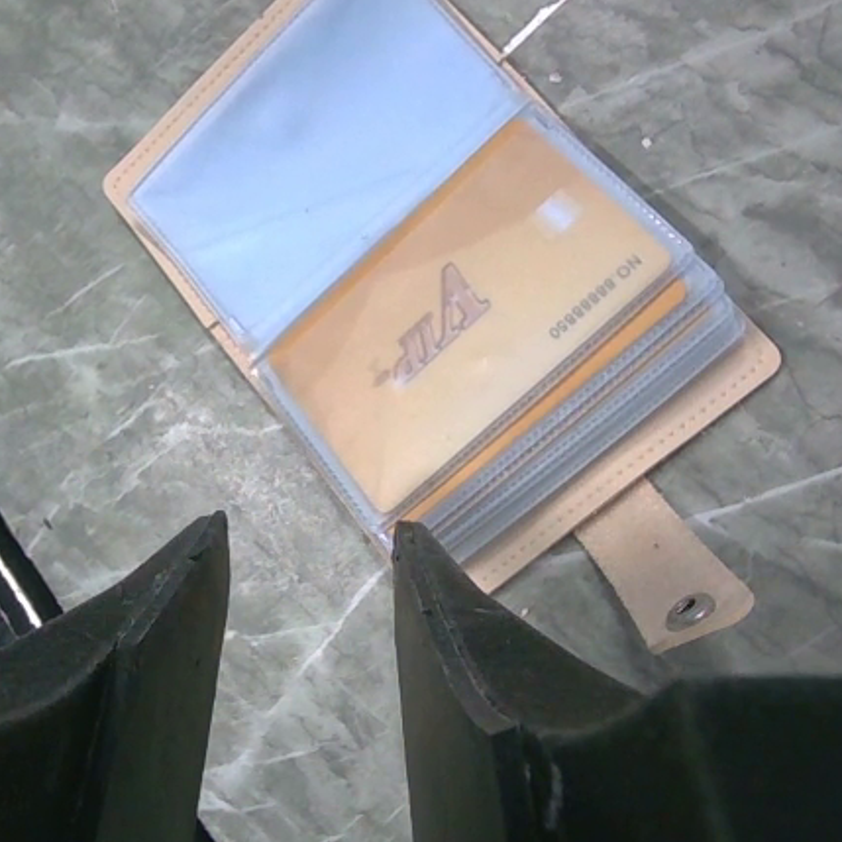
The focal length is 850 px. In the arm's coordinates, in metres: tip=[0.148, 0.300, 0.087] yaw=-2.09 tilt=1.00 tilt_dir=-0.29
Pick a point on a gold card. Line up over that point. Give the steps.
Gold card: pixel (523, 263)
Where the gripper would land: (415, 529)
Offset right in the picture ≈ 0.031 m
Offset up in the picture ≈ 0.060 m
Picture right, in the arm's axes = (cos(yaw), sin(yaw)) = (cos(-2.09), sin(-2.09)) = (-0.496, -0.868)
Picture up, in the arm's axes = (-sin(yaw), cos(yaw)) = (0.868, -0.496)
Move = offset right × picture right + offset up × picture up = 0.031 × (-0.496, -0.868) + 0.060 × (0.868, -0.496) = (0.037, -0.057) m
Target = tip + move = (0.148, 0.300) + (0.037, -0.057) = (0.185, 0.243) m
Distance to move = √(0.037² + (-0.057)²) = 0.068 m
Lined up to begin with (within 0.02 m)? 0.068 ≥ 0.02, so no
